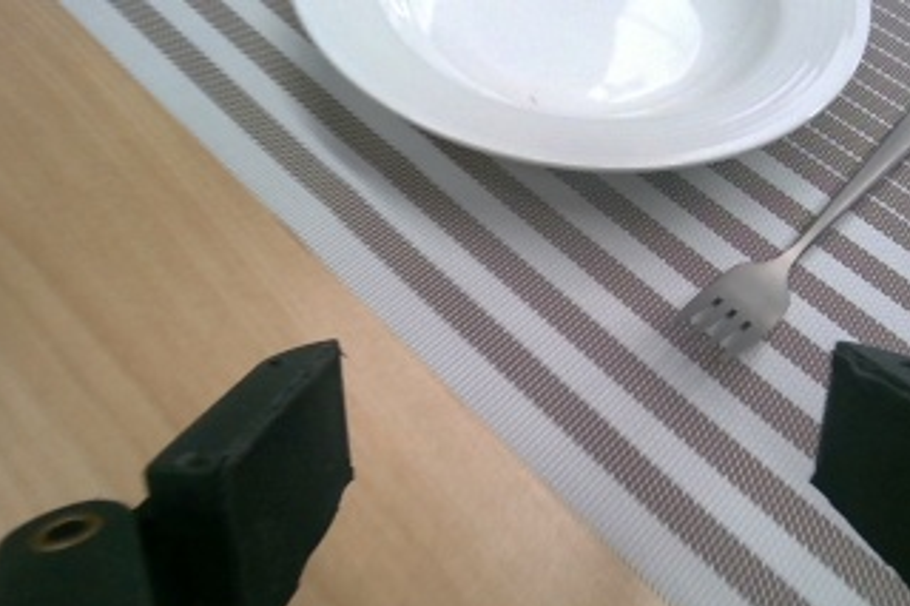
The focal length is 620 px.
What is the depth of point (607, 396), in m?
0.186
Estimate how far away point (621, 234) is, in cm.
21.2
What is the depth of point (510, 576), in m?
0.163
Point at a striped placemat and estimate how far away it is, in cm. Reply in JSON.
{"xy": [527, 266], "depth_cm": 20.4}
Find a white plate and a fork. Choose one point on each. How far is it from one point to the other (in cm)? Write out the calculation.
White plate: at (573, 83), depth ≈ 23.4 cm
Fork: at (735, 308), depth ≈ 20.0 cm
Offset across the image ≈ 10.0 cm
Depth offset = 23.4 - 20.0 = 3.4 cm
Total distance = √(offset across the image² + depth offset²) = √(10.0² + 3.4²) = 10.6 cm
